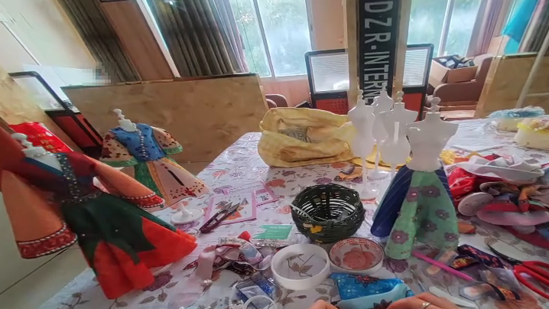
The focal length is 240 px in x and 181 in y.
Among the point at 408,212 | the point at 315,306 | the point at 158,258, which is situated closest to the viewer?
the point at 315,306

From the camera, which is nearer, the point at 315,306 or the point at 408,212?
the point at 315,306

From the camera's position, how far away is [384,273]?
0.896 ft

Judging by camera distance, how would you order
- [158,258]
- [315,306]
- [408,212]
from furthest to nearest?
[158,258] > [408,212] > [315,306]

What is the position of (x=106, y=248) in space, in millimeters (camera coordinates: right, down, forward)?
(-209, 158, 334)

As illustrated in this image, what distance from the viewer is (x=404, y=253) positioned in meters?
0.278

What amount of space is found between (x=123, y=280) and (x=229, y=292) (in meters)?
0.142

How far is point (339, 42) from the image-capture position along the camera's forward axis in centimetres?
379.9

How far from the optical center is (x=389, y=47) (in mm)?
2106

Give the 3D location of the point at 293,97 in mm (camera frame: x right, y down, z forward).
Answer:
(336, -1150, 4305)

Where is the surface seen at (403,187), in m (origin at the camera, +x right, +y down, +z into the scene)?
(0.174, 0.053, 0.304)

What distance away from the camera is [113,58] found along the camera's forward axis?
2748 mm

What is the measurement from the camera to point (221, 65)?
2.679m

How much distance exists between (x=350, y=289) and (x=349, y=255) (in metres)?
0.080

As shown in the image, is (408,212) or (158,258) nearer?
(408,212)

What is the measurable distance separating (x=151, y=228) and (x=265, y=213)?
20.3cm

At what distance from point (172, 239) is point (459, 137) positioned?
3.091ft

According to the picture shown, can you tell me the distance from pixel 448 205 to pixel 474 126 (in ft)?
2.930

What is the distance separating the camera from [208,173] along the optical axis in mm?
798

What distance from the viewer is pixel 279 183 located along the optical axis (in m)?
0.654

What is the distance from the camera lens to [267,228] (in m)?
0.410

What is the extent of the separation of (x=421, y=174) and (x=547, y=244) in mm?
268
